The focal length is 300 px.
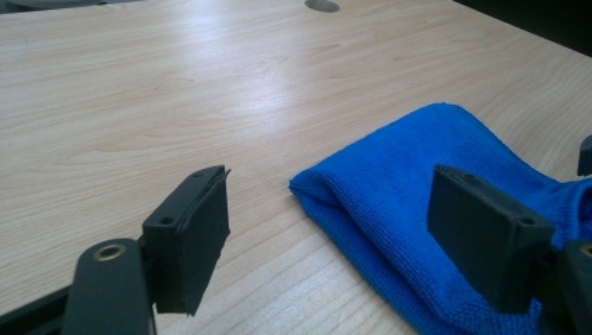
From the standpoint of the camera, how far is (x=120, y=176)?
7.14 inches

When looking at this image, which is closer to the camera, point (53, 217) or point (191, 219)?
point (191, 219)

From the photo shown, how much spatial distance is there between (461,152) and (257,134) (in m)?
0.142

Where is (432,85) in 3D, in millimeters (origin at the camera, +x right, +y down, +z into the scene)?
(136, -82, 303)

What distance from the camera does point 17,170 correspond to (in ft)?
0.574

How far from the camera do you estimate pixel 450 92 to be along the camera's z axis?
29.7cm

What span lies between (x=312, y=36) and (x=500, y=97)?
0.685 feet

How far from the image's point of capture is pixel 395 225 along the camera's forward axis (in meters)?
0.149

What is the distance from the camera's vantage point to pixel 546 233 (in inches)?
2.54

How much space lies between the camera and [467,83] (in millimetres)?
316

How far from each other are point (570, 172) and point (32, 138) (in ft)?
1.272

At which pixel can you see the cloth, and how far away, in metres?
(419,203), 0.172 metres

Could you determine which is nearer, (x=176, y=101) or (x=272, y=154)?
(x=272, y=154)

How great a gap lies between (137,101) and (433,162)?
21.8cm

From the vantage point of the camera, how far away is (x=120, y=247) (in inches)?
2.57

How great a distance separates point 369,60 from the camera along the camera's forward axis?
324mm

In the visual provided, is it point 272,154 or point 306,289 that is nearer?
point 306,289

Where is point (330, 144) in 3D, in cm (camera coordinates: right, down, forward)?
(2.5, -1.7, 22.3)
